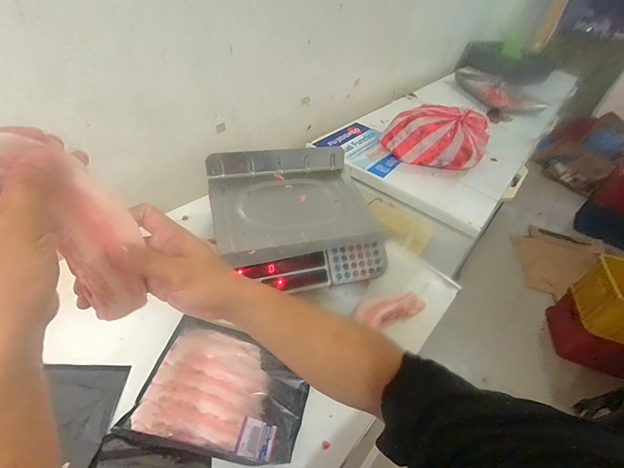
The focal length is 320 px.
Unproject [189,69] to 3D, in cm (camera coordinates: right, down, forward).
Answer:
(-30.1, -40.6, 79.0)

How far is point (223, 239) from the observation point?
0.623m

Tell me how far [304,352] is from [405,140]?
88.4 centimetres

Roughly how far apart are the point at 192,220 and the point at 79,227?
561 millimetres

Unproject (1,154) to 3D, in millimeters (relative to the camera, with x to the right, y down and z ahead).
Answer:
(-200, -51, 206)

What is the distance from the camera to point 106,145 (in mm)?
700

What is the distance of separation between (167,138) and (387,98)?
1207mm

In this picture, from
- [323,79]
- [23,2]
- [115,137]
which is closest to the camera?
[23,2]

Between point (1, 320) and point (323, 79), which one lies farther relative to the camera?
point (323, 79)

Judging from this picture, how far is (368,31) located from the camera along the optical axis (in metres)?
1.247

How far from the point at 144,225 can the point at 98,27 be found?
20.96 inches

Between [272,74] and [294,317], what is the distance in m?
0.868

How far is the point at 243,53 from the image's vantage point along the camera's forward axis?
2.880 ft

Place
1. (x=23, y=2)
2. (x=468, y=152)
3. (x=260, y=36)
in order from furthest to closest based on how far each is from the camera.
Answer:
(x=468, y=152), (x=260, y=36), (x=23, y=2)

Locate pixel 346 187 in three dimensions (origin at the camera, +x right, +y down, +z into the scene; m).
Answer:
(0.085, -0.113, 0.777)

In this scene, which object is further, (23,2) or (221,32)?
(221,32)

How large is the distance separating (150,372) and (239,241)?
260mm

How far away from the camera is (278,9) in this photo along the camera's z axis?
34.97 inches

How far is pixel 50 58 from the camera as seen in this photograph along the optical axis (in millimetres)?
572

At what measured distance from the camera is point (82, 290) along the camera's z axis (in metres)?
0.266

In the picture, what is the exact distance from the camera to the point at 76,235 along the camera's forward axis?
25.8 centimetres

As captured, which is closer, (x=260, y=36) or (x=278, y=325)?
(x=278, y=325)

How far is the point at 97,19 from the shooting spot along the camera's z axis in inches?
23.37
